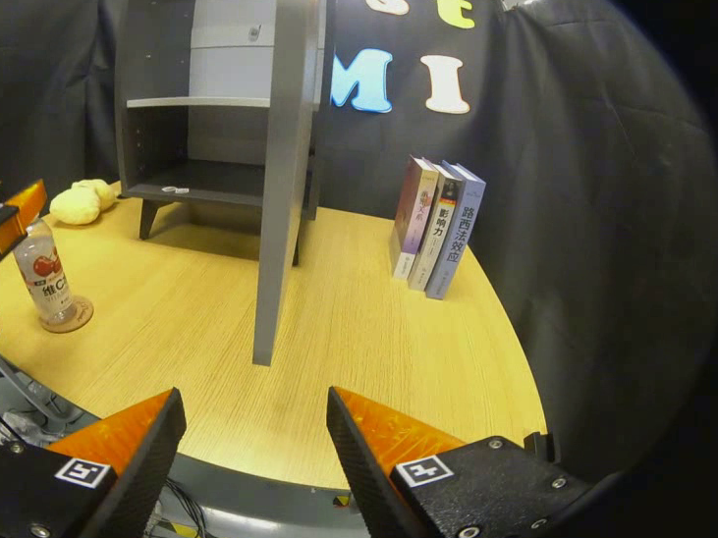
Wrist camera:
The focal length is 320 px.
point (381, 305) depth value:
51.6 cm.
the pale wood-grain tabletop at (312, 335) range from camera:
42.2 cm.
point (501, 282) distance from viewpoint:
83.8 cm.
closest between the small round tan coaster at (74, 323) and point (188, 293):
The small round tan coaster at (74, 323).
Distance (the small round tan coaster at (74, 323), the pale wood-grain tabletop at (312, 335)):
33.7 cm.
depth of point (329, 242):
66.0 cm.
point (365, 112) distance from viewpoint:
78.0 cm.
